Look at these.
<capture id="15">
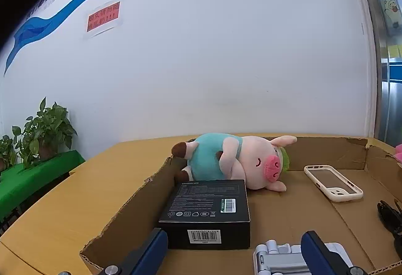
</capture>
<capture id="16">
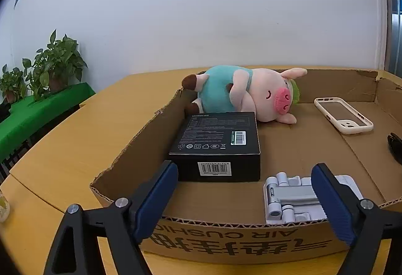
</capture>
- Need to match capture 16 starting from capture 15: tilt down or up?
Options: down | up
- down
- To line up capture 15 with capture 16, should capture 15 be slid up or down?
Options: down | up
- up
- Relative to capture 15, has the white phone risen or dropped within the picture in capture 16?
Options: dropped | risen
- risen
